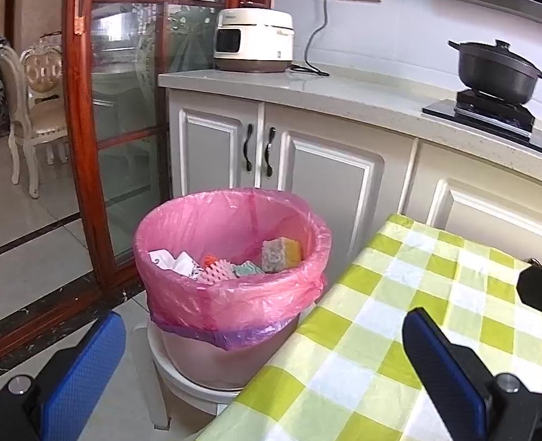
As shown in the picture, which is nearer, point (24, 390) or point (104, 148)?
point (24, 390)

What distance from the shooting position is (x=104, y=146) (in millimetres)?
1036

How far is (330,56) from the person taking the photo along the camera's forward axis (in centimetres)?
120.3

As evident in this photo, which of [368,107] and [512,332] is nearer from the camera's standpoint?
[512,332]

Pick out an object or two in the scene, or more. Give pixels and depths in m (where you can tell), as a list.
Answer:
- rice cooker (253, 40): 0.966 m
- yellow sponge (282, 254): 0.480 m
- pink bag (233, 275)
- red-framed glass door (135, 105)
- black pot (498, 73): 0.601 m

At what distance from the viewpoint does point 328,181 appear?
30.51 inches

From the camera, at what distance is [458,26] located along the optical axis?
87.6 centimetres

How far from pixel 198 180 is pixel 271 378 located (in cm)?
81.8

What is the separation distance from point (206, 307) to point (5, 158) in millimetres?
3384

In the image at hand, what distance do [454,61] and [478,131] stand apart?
601 mm

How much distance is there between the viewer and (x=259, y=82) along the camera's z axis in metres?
0.81

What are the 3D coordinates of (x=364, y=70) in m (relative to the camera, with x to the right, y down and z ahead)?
(0.355, -0.564, 1.149)

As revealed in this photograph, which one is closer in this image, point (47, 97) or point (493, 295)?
point (493, 295)

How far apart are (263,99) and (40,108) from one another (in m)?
2.50

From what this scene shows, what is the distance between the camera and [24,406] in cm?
5.7

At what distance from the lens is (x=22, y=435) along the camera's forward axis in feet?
0.16

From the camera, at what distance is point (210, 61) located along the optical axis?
1333 millimetres

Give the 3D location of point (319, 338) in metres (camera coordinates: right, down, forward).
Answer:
(0.056, 0.137, 0.373)
